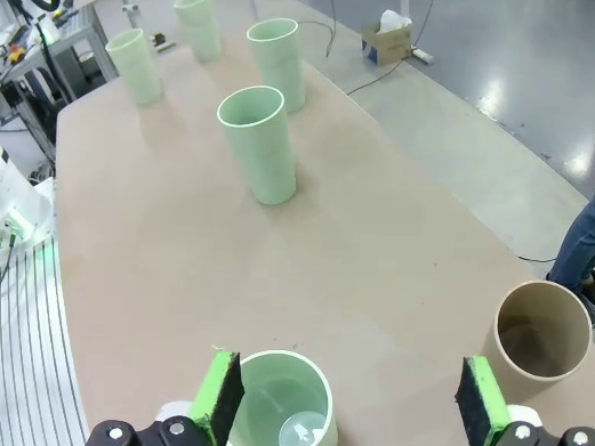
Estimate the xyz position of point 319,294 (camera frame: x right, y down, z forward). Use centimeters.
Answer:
(2.7, 9.0, 50.8)

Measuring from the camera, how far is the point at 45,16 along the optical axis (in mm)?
1717

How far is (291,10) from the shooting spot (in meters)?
3.073

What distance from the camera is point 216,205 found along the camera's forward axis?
635 mm

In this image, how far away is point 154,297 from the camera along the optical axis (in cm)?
54.9

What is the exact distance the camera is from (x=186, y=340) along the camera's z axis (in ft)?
1.637

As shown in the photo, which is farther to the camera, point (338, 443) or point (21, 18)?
point (21, 18)

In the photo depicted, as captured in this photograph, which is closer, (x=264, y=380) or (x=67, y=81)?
(x=264, y=380)

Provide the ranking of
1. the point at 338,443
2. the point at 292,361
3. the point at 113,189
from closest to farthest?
the point at 292,361 → the point at 338,443 → the point at 113,189

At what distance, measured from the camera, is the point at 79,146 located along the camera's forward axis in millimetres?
831

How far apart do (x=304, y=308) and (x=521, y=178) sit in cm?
155.4

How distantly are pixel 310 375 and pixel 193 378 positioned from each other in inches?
8.64

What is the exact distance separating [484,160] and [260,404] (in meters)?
1.720

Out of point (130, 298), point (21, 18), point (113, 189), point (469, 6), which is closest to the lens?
point (130, 298)

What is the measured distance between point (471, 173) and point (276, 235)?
140.8 cm

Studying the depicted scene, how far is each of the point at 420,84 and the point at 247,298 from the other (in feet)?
6.566

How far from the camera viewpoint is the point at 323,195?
61.2cm

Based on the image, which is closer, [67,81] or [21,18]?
[67,81]

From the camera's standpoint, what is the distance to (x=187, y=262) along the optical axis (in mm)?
577

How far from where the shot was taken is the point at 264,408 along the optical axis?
36.6 centimetres

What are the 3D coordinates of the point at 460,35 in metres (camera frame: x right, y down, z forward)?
(1.103, -1.305, 2.476)

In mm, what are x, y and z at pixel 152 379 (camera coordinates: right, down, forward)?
(-186, 195, 472)

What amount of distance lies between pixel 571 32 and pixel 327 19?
1.912 m
